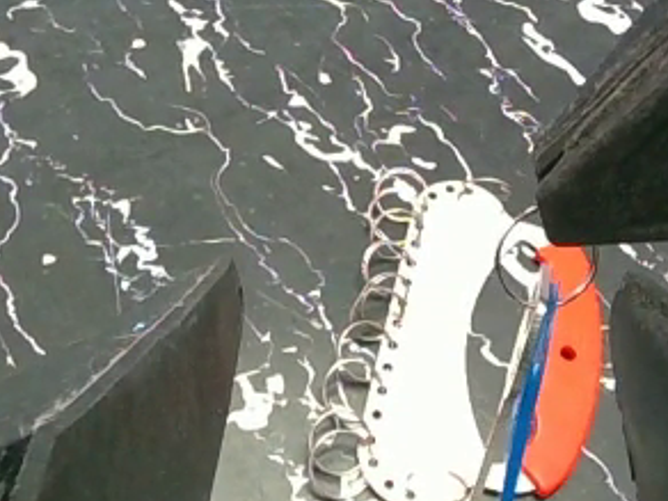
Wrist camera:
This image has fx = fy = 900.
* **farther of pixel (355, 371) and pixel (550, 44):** pixel (550, 44)
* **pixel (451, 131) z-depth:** 42.8 cm
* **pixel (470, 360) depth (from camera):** 36.0 cm
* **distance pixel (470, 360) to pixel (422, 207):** 7.5 cm
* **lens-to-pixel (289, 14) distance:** 46.2 cm
